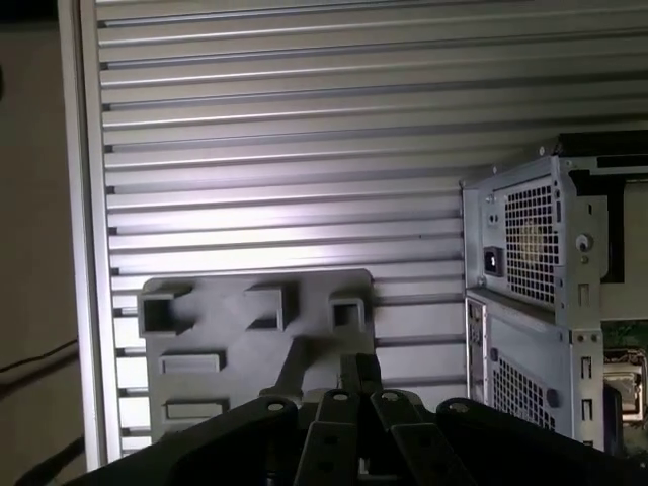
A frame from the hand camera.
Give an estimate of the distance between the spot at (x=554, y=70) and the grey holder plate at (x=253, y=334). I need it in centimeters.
They're about 36.9 cm apart.

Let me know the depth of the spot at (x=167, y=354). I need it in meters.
0.374 m, roughly.

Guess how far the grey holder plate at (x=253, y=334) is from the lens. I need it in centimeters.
37.5 cm, roughly.

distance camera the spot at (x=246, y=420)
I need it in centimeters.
Somewhere near 9.9 cm.

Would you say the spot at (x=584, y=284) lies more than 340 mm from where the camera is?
no

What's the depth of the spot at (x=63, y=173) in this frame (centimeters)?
The camera is 118.9 cm from the spot at (x=63, y=173).

